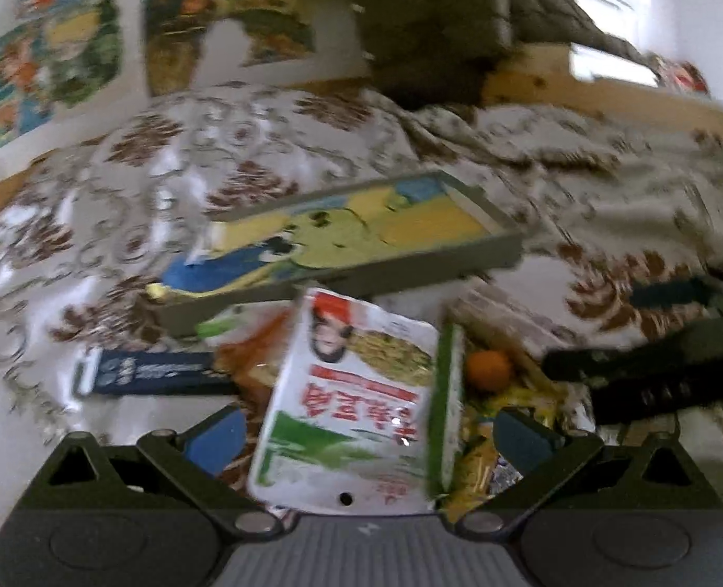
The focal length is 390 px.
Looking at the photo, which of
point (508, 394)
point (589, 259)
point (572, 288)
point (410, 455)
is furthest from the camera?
point (589, 259)

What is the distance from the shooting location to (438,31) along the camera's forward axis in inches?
28.37

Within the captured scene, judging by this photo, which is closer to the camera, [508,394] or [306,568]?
[306,568]

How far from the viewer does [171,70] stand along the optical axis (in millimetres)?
901

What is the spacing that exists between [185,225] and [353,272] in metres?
0.330

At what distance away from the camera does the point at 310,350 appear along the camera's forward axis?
233mm

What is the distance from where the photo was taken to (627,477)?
59 millimetres

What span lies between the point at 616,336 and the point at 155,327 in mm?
413

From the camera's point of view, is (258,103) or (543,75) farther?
(258,103)

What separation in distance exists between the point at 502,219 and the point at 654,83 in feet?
2.615

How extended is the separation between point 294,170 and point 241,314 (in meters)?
0.402

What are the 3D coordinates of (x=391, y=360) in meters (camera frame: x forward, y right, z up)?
(0.246, 0.019, -0.043)

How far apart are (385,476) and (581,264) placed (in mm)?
289

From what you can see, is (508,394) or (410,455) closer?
(410,455)

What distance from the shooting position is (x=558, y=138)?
0.507 m

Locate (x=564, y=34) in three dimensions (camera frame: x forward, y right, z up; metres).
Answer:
(0.654, 0.458, 0.608)

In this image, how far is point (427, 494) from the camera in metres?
0.187

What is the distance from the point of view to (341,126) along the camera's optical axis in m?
0.699

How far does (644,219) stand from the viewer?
1.087 feet

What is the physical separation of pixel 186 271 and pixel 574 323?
0.394 metres

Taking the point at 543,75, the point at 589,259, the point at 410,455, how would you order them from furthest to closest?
the point at 543,75
the point at 589,259
the point at 410,455

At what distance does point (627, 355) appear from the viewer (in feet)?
0.460

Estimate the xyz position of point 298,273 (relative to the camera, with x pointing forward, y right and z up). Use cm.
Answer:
(40.1, -6.5, 2.1)
